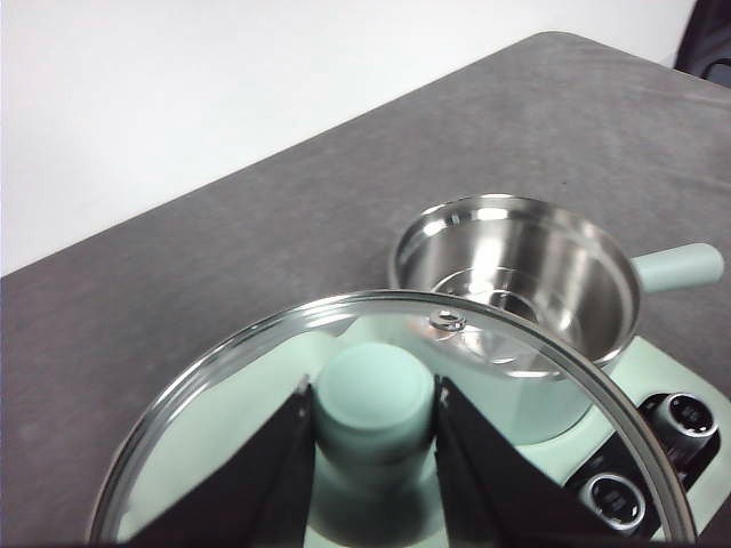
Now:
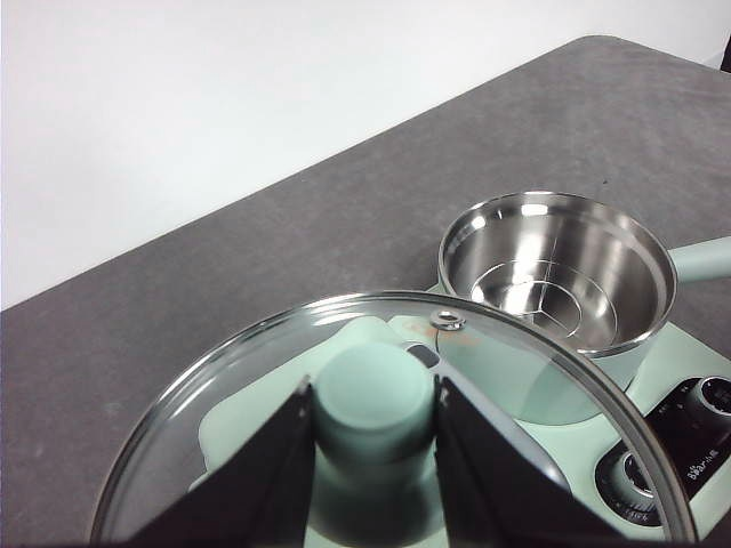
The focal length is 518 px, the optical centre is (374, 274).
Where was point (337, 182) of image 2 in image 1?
[286, 179]
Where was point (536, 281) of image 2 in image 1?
[495, 290]
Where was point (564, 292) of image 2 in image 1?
[525, 303]
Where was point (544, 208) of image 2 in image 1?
[503, 212]
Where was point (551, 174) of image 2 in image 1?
[508, 173]
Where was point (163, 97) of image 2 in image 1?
[87, 83]
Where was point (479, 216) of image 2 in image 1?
[434, 221]
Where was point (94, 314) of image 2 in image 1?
[8, 326]
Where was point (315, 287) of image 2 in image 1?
[260, 294]
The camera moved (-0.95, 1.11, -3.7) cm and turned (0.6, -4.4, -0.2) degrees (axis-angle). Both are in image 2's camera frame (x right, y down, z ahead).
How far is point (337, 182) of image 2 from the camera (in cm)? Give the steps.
Match in image 1: (286, 179)
Lens distortion: small
With the camera's turn undone = (286, 179) rotated by (-0.6, 4.4, 0.2) degrees = (327, 185)
Parallax in x = 327 - 337 = -10 px
Pixels from centre = 327 - 374 = -47 px
Depth = (focal length * move right - pixels from centre * move ahead) / parallax = (518 * (-0.95) - (-47) * (-3.7)) / (-10) = (-492.1 - 173.9) / (-10) = -666 / (-10) = 66.6 cm
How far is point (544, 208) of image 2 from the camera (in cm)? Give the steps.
Match in image 1: (503, 212)
Lens distortion: small
With the camera's turn undone = (503, 212) rotated by (-0.6, 4.4, 0.2) degrees = (546, 217)
Parallax in y = 217 - 208 = 9 px, too small to triangulate
Depth ~ 40.9 cm
